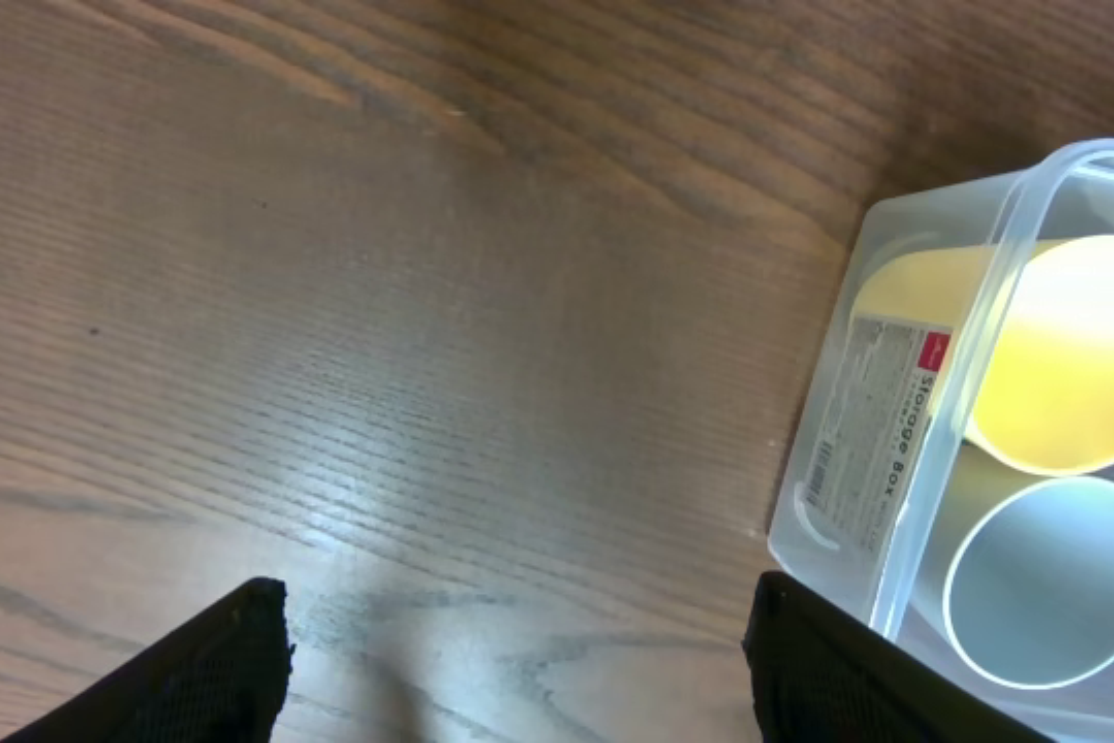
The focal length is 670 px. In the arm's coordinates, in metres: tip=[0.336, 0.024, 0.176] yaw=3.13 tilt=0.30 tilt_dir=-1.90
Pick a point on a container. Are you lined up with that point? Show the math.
Container: pixel (886, 426)
Where the gripper would land: (460, 374)
Gap right in the image ≈ 0.141 m
Gap up in the image ≈ -0.006 m
Image right, in the arm's axes = (cos(yaw), sin(yaw)) = (cos(3.13), sin(3.13)) = (-1.000, 0.012)
Image up, in the arm's axes = (-sin(yaw), cos(yaw)) = (-0.012, -1.000)
Move = gap right * image right + gap up * image up = 0.141 * (-1.000, 0.012) + (-0.006) * (-0.012, -1.000) = (-0.141, 0.008) m
New position = tip + move = (0.336, 0.024) + (-0.141, 0.008) = (0.195, 0.032) m
Length of the move = sqrt((-0.141)^2 + 0.008^2) = 0.141 m
Lined up (within 0.02 m)? 0.141 >= 0.02, so no
